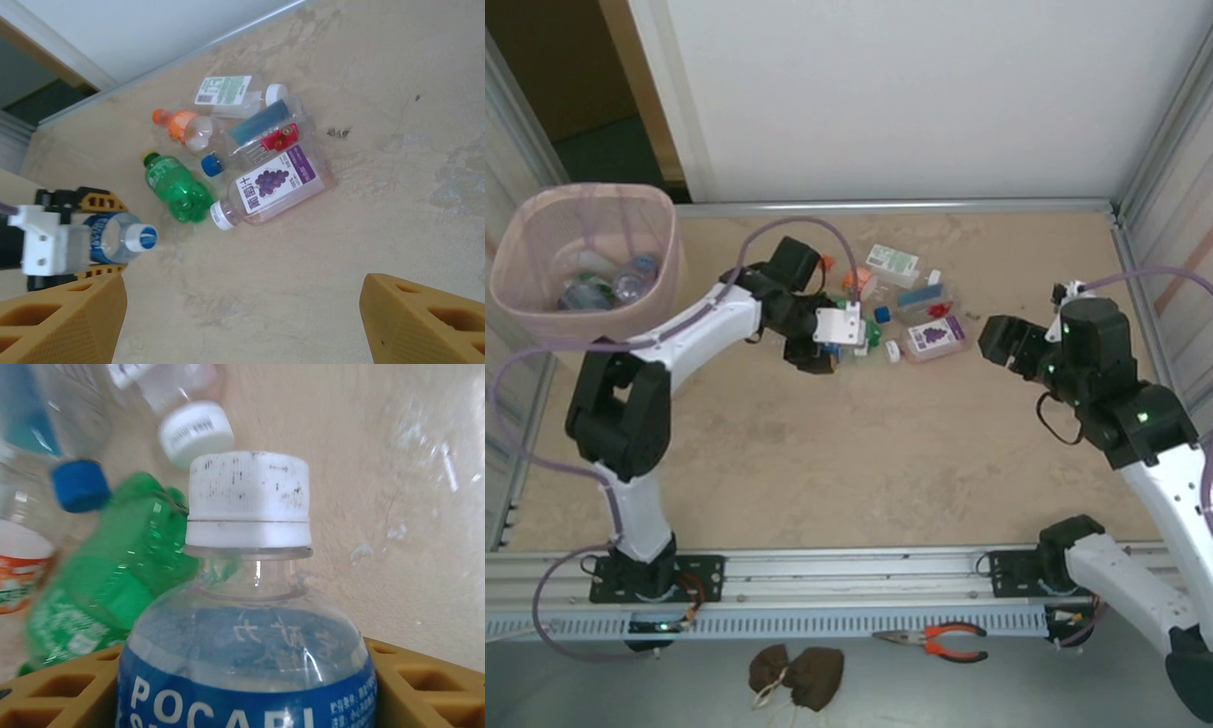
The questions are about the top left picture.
Measured against the green bottle at pixel (176, 190) and the white cap at pixel (139, 238), the gripper tips sit closer to the white cap.
In the gripper's forward direction, the gap from the tips to the orange-capped bottle at pixel (186, 127) measures 0.364 meters.
The horizontal offset in the image from the tool tip to the purple grape-label bottle at pixel (273, 183) is 0.036 meters right.
Looking down the gripper's axis, the fingertips are behind the purple grape-label bottle at pixel (273, 183) by 0.255 meters.
